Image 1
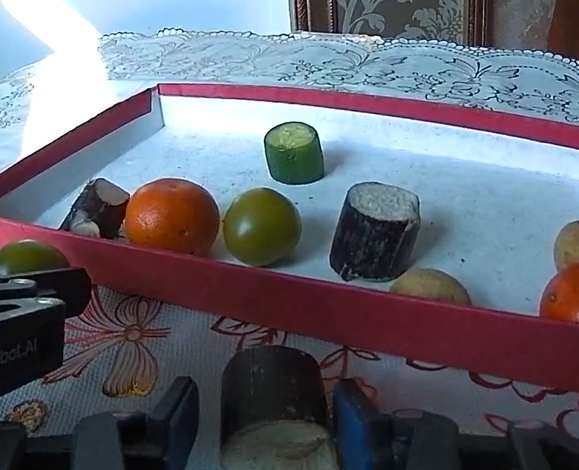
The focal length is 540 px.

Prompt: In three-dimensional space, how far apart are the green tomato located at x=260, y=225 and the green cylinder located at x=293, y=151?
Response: ~3.1 inches

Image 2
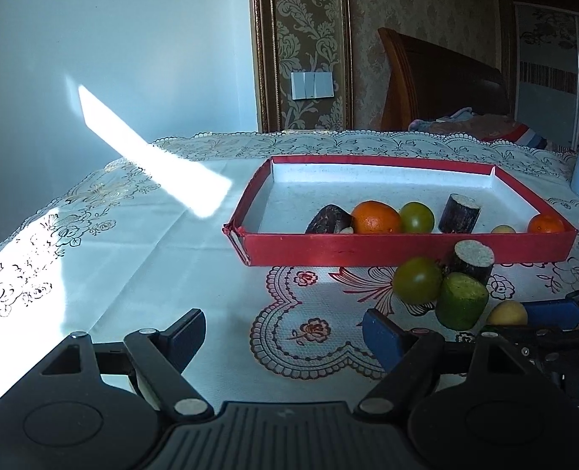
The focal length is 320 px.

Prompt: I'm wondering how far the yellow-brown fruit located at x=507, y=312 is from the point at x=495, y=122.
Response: That's roughly 68.7 inches.

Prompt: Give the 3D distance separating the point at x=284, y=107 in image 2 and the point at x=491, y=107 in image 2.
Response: Close to 70.4 inches.

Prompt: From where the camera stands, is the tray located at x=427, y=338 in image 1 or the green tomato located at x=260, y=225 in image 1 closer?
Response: The closer one is the tray.

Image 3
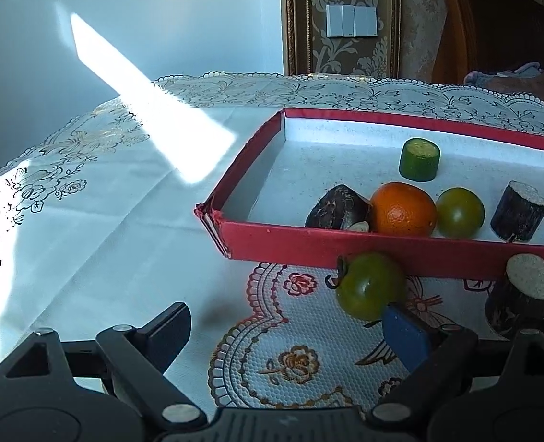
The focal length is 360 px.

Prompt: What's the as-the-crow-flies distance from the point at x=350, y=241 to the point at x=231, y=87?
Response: I'd say 18.4 inches.

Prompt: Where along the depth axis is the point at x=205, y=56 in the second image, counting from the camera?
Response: I'd estimate 30.0 inches.

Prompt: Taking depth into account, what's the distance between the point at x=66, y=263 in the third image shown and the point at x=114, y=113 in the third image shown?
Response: Close to 13.6 inches.

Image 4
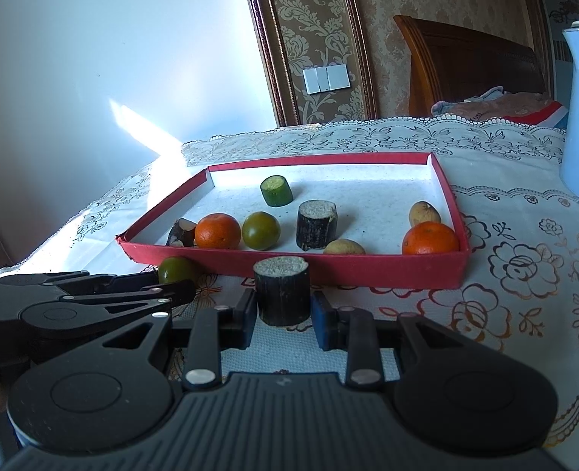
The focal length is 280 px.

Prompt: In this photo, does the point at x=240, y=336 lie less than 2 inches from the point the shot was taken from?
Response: no

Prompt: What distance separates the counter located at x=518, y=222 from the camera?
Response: Its depth is about 8.1 inches.

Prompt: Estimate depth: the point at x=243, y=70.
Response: Looks like 31.4 inches.

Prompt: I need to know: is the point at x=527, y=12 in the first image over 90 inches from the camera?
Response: no

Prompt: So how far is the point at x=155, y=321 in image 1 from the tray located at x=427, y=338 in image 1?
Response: 4.3 inches or so.

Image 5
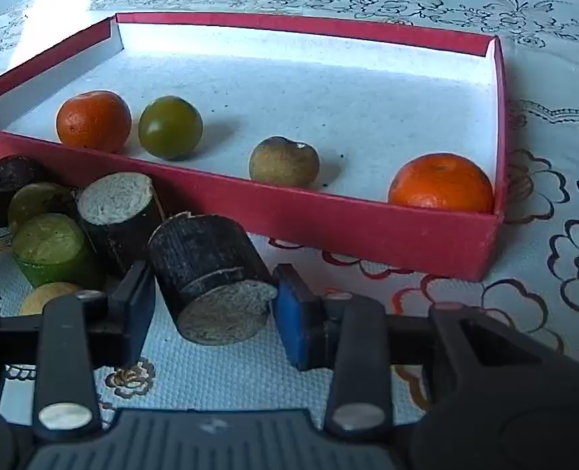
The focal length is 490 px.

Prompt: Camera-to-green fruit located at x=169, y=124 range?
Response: 9.6 inches, roughly.

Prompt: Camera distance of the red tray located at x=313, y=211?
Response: About 7.5 inches.

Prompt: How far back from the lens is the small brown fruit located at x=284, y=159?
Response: The camera is 8.4 inches from the small brown fruit located at x=284, y=159.

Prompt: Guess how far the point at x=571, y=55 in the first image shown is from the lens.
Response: Somewhere near 41.5 inches.

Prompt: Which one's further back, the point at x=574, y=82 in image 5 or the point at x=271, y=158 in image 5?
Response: The point at x=574, y=82 in image 5 is further away.

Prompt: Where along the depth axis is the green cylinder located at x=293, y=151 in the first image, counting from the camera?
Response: The depth is 11.7 inches.

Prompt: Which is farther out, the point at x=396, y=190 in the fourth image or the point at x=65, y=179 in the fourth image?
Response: The point at x=65, y=179 in the fourth image, I'd say.

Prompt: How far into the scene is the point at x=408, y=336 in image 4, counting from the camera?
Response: 2.8 inches.

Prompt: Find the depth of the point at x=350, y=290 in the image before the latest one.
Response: 7.8 inches from the camera.

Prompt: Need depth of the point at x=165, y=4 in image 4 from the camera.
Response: The camera is 23.9 inches from the point at x=165, y=4 in image 4.

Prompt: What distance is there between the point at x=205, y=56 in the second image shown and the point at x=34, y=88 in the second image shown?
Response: I'd say 18.9 inches.

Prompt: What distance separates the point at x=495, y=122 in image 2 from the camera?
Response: Roughly 55.2 inches.

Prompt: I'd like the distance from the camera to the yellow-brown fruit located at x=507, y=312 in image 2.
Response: Estimated at 5.9 inches.

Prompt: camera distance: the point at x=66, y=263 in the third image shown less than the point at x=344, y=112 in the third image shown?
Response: yes

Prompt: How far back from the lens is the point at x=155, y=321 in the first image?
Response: 8.7 inches or so.

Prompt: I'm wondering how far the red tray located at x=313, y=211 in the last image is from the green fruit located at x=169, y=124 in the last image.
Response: My estimate is 3.9 inches.

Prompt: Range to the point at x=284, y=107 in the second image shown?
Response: I'd say 36.1 inches.

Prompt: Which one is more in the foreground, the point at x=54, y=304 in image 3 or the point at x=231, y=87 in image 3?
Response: Pretty sure it's the point at x=54, y=304 in image 3.

